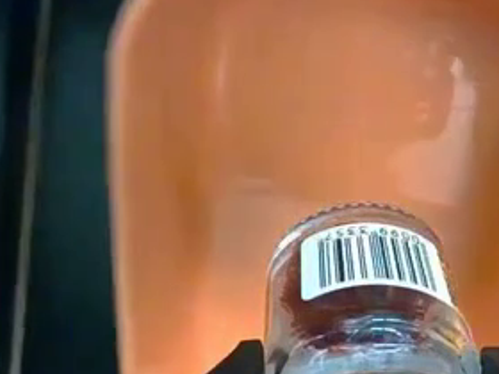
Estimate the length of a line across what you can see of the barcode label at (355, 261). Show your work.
Actual size ≈ 2.7 cm
Opposite edges: (302, 260), (441, 264)
Apparent size = √((441 − 302)² + (264 − 260)²) = 139 px
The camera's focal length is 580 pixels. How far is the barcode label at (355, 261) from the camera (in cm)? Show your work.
Depth = focal length × actual size ÷ apparent size = 580 × 2.7 ÷ 139 = 11.3 cm
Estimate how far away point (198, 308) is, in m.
0.193
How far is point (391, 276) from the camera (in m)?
0.100
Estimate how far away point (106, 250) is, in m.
0.187
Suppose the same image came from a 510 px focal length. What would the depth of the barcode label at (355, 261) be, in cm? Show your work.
Depth = focal length × actual size ÷ apparent size = 510 × 2.7 ÷ 139 = 9.9 cm
